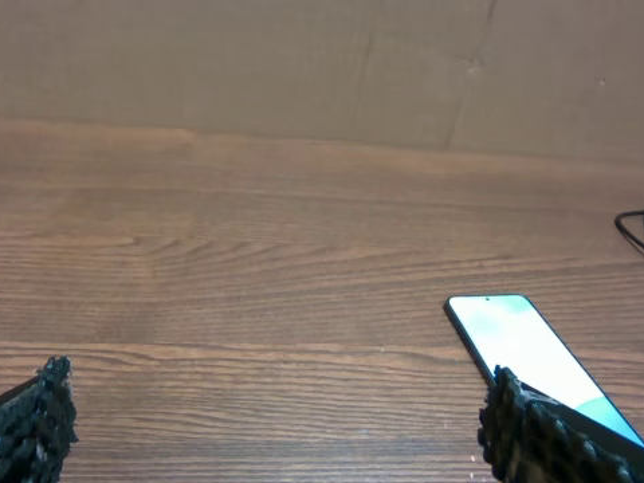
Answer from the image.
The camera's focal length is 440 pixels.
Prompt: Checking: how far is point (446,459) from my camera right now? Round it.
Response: 10 in or so.

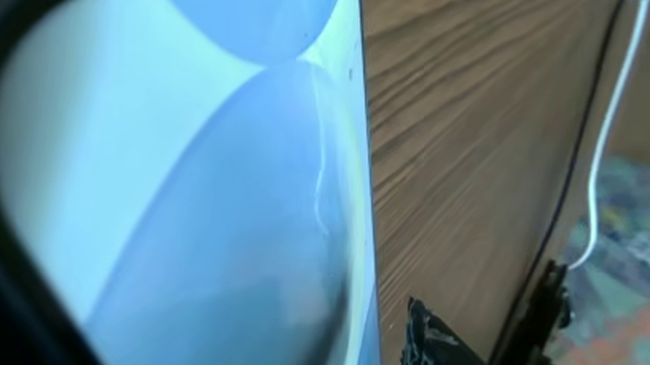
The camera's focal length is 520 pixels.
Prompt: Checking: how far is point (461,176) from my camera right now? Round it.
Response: 8 in or so.

